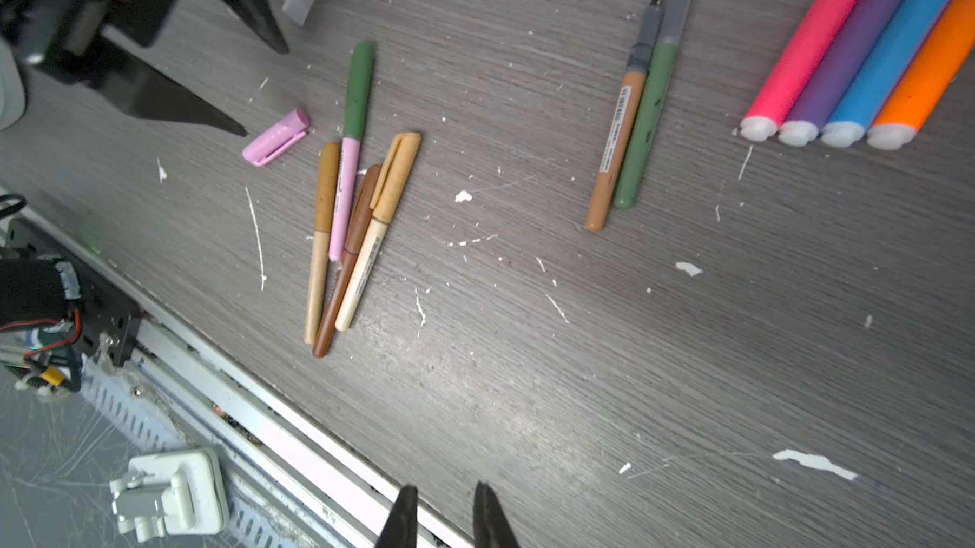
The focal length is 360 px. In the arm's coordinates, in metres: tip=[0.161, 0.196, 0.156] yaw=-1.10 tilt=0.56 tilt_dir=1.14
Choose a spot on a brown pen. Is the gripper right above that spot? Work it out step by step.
Brown pen: at (361, 215)
Spot straight below the gripper: (528, 371)
Gap right in the image ≈ -0.112 m
Gap up in the image ≈ 0.097 m
Image right, in the arm's axes = (cos(yaw), sin(yaw)) = (cos(-1.10), sin(-1.10)) = (0.454, -0.891)
Image up, in the arm's axes = (-sin(yaw), cos(yaw)) = (0.891, 0.454)
Move = gap right · image right + gap up · image up = -0.112 · (0.454, -0.891) + 0.097 · (0.891, 0.454) = (0.036, 0.144) m
New position = tip + move = (0.161, 0.196) + (0.036, 0.144) = (0.197, 0.340) m
Length of the move = √(0.036² + 0.144²) = 0.148 m
Lined up (within 0.02 m)? 0.148 ≥ 0.02, so no
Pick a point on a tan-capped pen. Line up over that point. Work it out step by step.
Tan-capped pen: at (332, 151)
Spot straight below the gripper: (528, 371)
Gap right in the image ≈ -0.133 m
Gap up in the image ≈ 0.140 m
Image right, in the arm's axes = (cos(yaw), sin(yaw)) = (cos(-1.10), sin(-1.10)) = (0.454, -0.891)
Image up, in the arm's axes = (-sin(yaw), cos(yaw)) = (0.891, 0.454)
Move = gap right · image right + gap up · image up = -0.133 · (0.454, -0.891) + 0.140 · (0.891, 0.454) = (0.064, 0.182) m
New position = tip + move = (0.161, 0.196) + (0.064, 0.182) = (0.225, 0.378) m
Length of the move = √(0.064² + 0.182²) = 0.193 m
Already lined up (within 0.02 m)? 0.193 ≥ 0.02, so no
